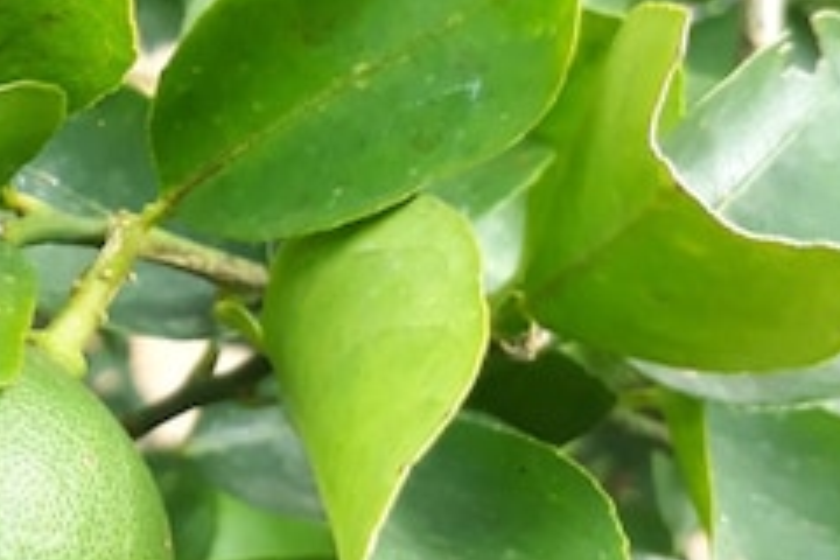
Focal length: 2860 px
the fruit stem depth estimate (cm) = 29.2
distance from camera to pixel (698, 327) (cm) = 26.5
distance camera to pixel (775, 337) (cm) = 25.8
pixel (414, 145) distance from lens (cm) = 27.2
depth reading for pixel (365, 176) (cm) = 27.6
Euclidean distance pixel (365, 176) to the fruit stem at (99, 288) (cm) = 3.3
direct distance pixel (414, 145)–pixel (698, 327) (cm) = 3.1
